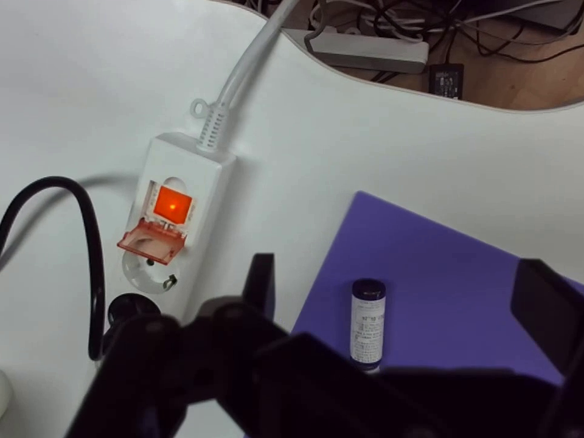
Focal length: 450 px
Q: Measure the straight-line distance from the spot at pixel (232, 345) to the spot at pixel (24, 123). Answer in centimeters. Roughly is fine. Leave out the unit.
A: 30
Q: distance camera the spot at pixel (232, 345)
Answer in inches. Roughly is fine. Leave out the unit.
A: 4
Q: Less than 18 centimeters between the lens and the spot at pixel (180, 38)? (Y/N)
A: N.
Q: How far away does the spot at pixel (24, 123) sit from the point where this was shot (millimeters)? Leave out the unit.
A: 327
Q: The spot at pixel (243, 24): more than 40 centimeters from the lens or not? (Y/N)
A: N.
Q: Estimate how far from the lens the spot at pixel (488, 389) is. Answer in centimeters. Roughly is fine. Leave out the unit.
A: 9
